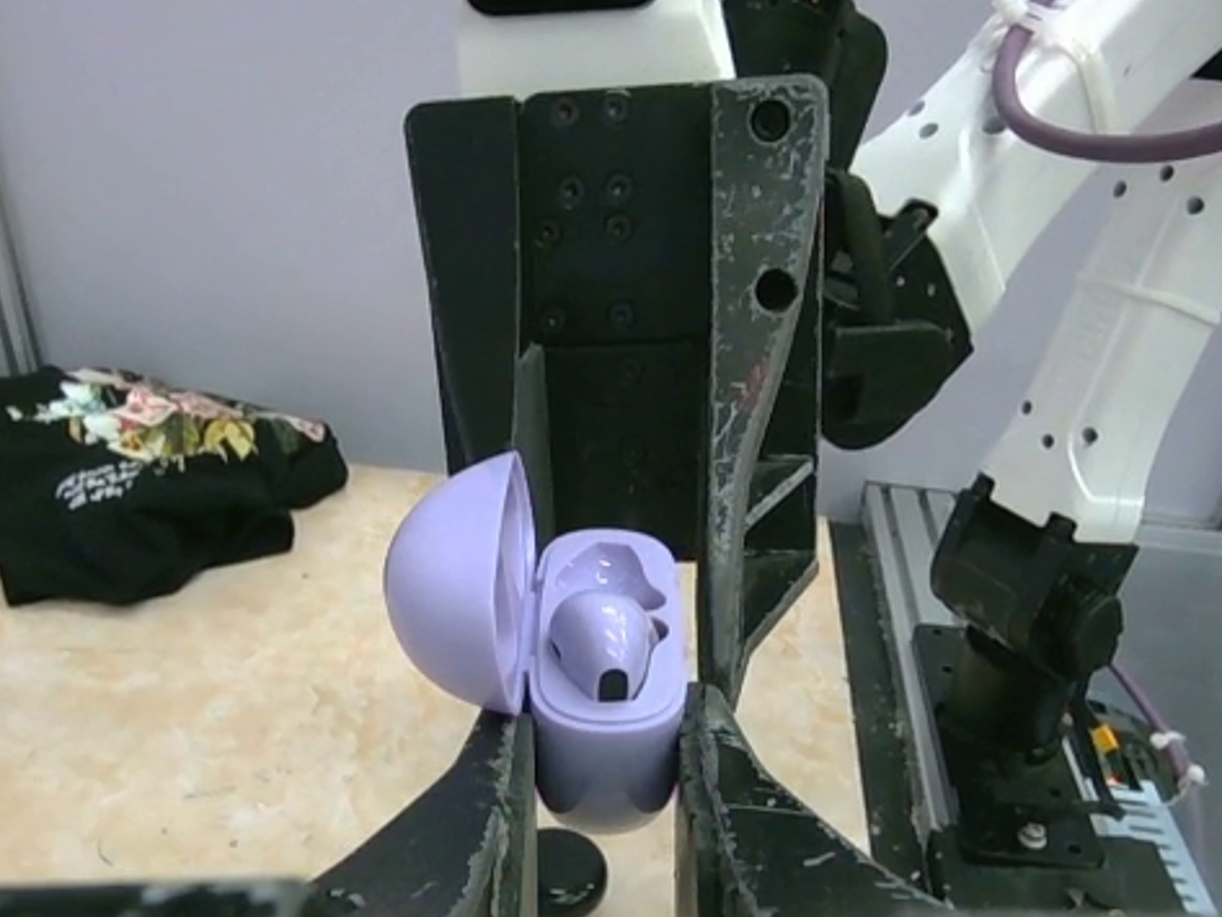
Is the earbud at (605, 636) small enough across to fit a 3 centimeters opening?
yes

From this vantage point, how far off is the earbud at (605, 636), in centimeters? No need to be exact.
13 centimeters

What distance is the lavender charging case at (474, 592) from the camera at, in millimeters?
119 millimeters

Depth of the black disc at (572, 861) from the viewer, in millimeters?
457 millimeters

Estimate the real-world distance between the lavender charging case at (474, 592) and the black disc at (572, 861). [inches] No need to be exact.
14 inches

